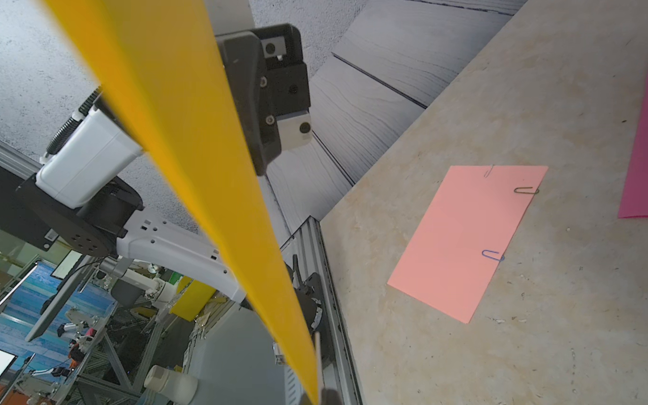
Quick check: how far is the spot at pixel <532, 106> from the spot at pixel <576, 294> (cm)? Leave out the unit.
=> 27
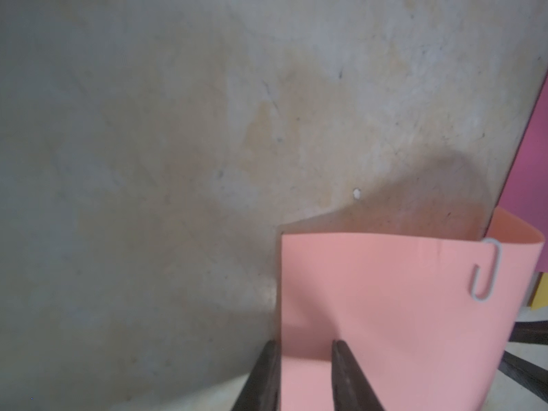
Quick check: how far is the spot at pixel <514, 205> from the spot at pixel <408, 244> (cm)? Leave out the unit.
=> 9
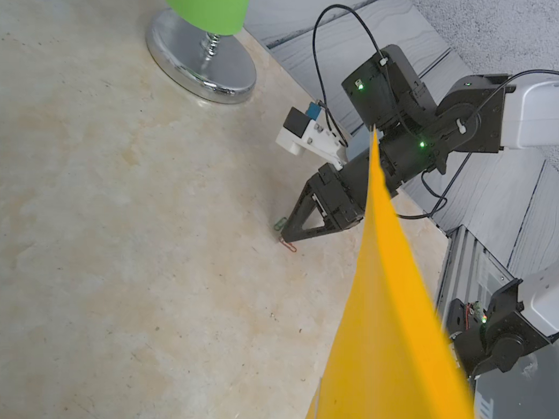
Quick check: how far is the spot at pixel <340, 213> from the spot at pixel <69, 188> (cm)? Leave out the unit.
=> 25
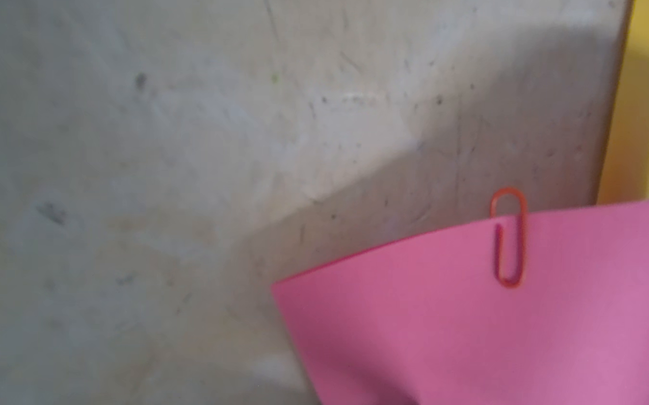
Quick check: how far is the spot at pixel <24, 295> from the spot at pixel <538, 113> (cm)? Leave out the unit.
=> 12
